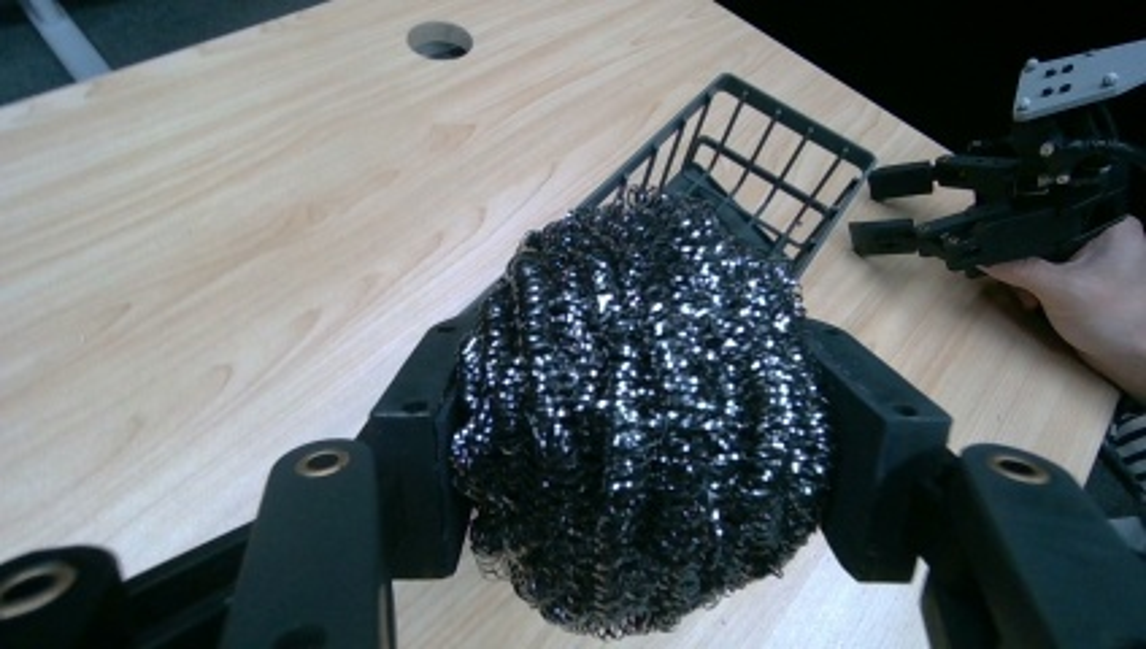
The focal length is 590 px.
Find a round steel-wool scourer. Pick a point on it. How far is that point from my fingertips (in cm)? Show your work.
Where the fingertips would meet: at (623, 363), depth: about 11.4 cm
Round steel-wool scourer: at (641, 444), depth: about 7.1 cm
Forward = object depth - fingertip depth = 7.1 - 11.4 = -4.3 cm
Right of the fingertips: about -0.1 cm
Down from the fingertips: about 0.7 cm
Distance = sqrt(forward^2 + right^2 + down^2) = sqrt((-4.3)^2 + (-0.1)^2 + 0.7^2) = 4.4 cm
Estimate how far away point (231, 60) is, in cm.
40.4
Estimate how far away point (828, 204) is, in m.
0.422
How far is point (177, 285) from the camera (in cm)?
30.9
